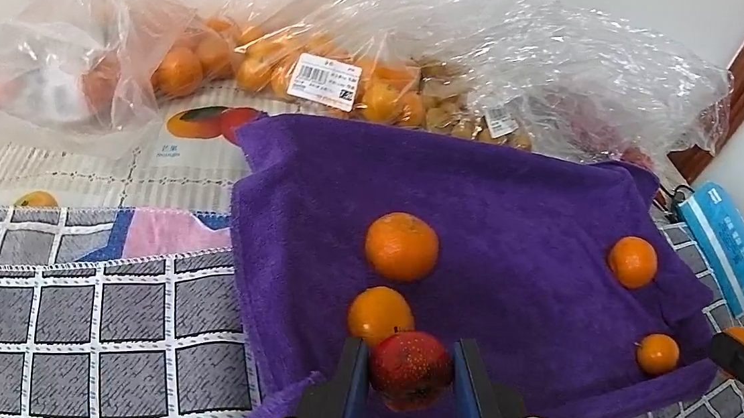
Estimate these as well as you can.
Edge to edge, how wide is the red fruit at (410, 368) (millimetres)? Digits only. 22
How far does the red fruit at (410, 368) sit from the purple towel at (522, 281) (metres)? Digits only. 0.182
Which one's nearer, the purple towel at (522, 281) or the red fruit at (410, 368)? red fruit
